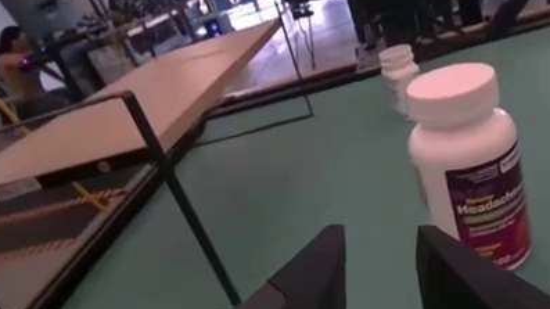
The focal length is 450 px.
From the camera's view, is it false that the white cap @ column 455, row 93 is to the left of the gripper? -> yes
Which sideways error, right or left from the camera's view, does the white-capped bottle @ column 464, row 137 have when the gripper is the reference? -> right
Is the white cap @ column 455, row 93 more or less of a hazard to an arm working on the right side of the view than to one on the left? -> more
